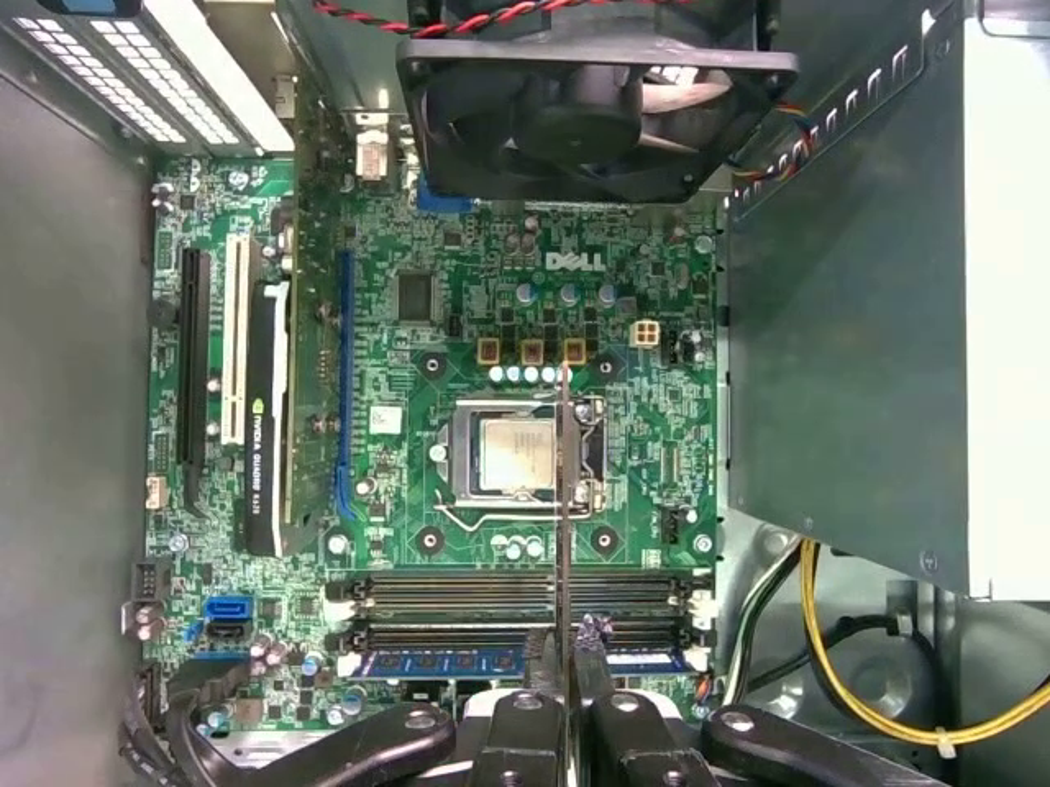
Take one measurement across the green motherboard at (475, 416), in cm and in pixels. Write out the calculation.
True size ≈ 24.2 cm
Endpoints: (150, 415), (715, 418)
Apparent size = √((715 - 150)² + (418 - 415)²) = 565 px
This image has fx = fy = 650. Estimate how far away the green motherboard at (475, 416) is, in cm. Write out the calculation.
Distance from the camera = focal length × true size / apparent size = 650 × 24.2 / 565 = 27.8 cm
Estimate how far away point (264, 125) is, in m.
0.251
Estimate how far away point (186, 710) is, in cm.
22.6
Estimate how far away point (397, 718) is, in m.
0.103
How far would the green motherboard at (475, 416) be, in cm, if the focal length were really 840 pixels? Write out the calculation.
Distance from the camera = focal length × true size / apparent size = 840 × 24.2 / 565 = 36.0 cm
